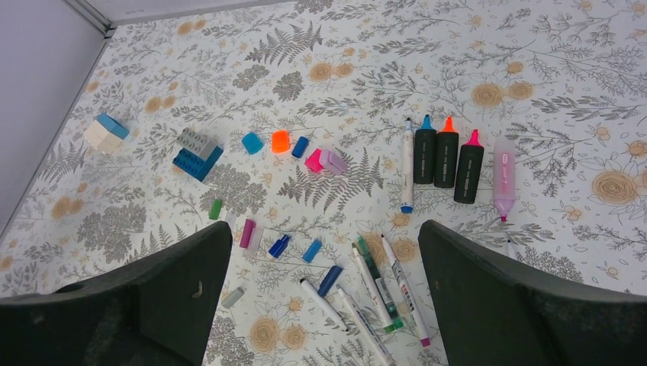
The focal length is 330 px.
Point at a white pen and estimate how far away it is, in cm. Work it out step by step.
Position in the image: (306, 285)
Endpoints: (301, 279), (347, 330)
Size in pixels = √((347 − 301)² + (330 − 279)²) = 69 px
True size ≈ 8.2 cm
Depth = focal length × true size ÷ size in pixels = 330 × 8.2 ÷ 69 = 39.2 cm
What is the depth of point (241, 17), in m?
0.682
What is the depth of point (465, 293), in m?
0.100
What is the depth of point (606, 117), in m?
0.388
